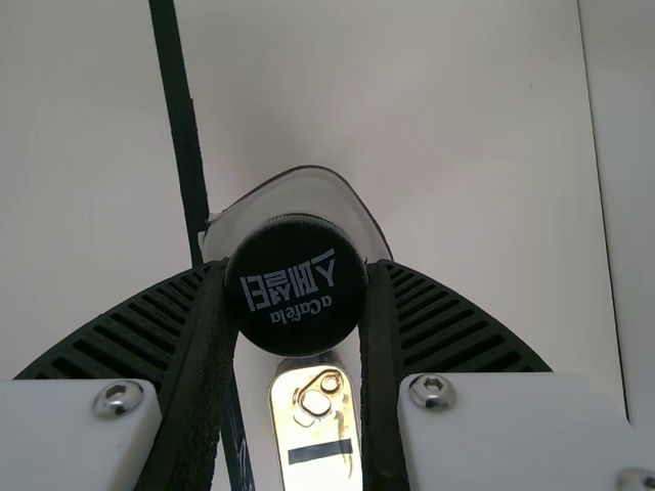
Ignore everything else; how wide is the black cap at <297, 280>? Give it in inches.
Roughly 1.4in.
